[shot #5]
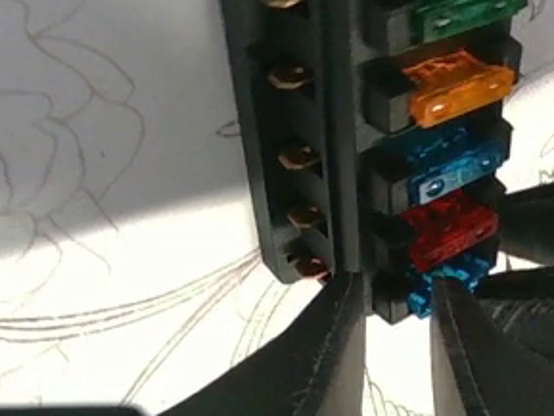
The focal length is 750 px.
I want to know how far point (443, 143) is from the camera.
14 cm
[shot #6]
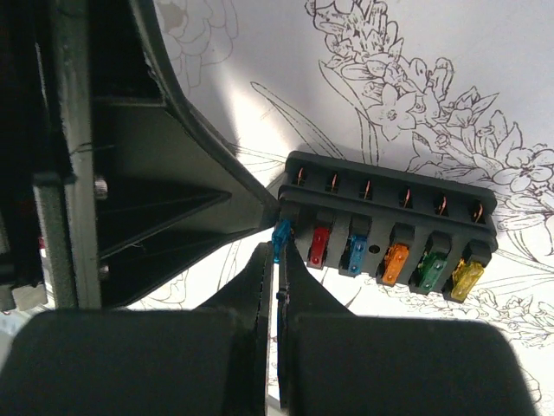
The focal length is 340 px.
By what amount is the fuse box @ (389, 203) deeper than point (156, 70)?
7 cm
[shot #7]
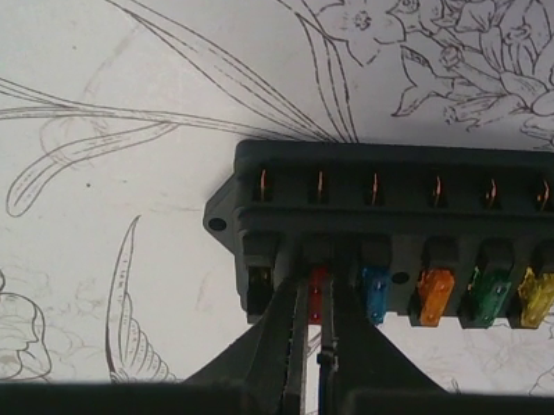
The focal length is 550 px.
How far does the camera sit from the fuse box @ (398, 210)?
14 cm
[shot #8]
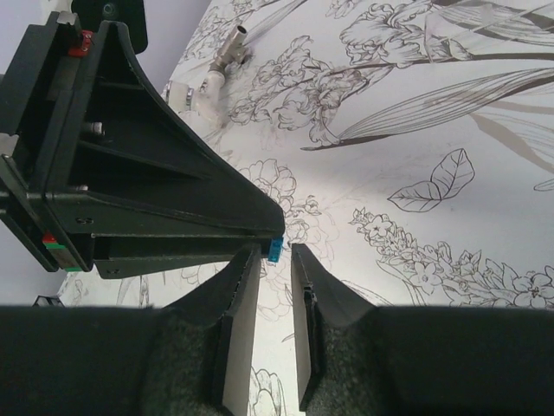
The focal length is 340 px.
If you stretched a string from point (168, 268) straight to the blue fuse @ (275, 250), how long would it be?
5 cm
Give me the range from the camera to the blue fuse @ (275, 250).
15 cm
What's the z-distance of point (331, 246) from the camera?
29 cm
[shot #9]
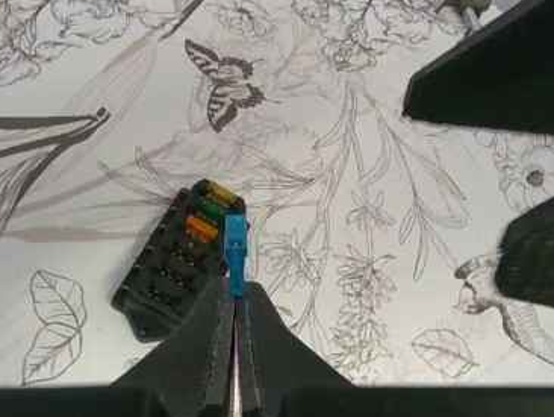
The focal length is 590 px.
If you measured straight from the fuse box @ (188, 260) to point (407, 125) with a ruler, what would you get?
25 cm
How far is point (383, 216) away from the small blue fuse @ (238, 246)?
32 cm
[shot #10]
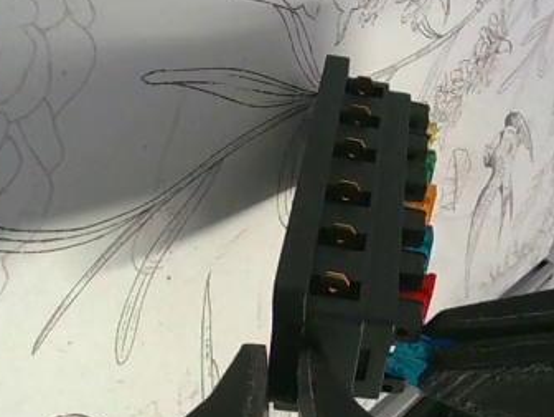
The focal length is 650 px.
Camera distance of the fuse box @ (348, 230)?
15 cm
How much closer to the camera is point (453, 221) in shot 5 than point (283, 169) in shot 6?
3 cm
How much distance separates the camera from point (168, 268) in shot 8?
16 cm
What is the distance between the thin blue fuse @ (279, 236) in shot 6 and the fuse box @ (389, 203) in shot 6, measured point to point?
5 cm
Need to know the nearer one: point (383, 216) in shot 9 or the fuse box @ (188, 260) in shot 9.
The fuse box @ (188, 260) in shot 9
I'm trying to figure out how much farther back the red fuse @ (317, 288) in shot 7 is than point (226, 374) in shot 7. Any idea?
5 cm
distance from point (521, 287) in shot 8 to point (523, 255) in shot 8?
2 cm
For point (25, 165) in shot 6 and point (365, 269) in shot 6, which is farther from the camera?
Point (365, 269) in shot 6
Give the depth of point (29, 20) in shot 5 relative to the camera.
12 cm
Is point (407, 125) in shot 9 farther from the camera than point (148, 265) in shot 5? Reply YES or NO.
YES
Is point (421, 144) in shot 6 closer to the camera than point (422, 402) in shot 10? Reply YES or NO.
YES
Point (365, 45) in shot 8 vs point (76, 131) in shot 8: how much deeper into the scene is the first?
24 cm
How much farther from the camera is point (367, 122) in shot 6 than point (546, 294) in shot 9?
5 cm
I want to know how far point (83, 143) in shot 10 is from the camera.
15 cm
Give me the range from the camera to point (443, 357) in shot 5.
10 cm
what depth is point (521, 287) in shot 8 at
20 cm
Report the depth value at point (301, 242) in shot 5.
16 cm
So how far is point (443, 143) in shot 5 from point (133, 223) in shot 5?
6 cm
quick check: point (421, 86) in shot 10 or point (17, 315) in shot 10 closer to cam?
Point (17, 315) in shot 10
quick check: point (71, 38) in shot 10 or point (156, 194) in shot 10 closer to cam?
Point (71, 38) in shot 10
